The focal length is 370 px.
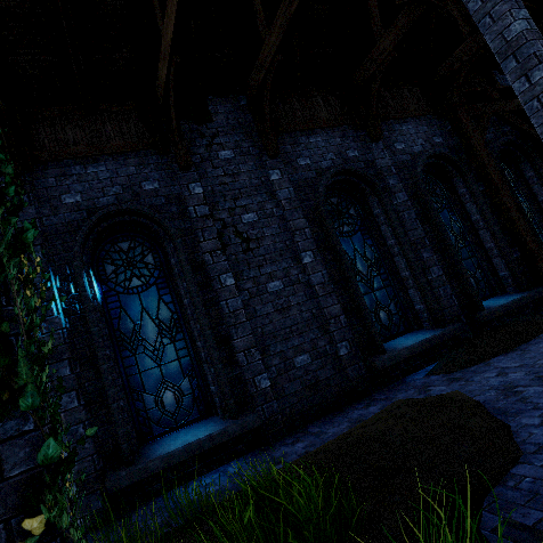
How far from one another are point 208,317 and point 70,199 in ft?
10.7

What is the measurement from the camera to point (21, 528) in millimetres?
1898

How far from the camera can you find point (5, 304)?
2188 millimetres

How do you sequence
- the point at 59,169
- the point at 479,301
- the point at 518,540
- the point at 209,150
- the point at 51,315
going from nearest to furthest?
the point at 518,540
the point at 51,315
the point at 59,169
the point at 209,150
the point at 479,301

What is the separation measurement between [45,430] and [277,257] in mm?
5652

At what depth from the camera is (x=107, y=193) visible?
21.2ft

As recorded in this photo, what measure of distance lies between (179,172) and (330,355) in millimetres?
4654

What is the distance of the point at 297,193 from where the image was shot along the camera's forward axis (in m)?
8.11

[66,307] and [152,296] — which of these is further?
[152,296]

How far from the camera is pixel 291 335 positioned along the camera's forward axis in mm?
7084

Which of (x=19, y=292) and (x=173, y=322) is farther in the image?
(x=173, y=322)

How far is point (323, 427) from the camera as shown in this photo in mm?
6280

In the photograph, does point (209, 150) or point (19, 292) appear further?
point (209, 150)

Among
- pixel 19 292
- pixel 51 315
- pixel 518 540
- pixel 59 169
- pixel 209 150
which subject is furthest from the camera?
pixel 209 150

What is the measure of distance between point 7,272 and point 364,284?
745 centimetres

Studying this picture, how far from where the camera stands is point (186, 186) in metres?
7.04

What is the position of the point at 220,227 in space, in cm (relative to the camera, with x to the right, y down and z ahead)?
(-102, -88, 715)

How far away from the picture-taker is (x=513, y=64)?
243 inches

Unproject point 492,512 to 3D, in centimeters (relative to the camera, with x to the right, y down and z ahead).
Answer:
(162, 178, 291)

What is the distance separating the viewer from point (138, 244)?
22.4ft

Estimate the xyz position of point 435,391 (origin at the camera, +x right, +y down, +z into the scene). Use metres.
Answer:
(2.62, 1.94, 6.23)

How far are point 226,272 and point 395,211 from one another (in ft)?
15.2

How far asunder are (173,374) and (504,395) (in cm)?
496
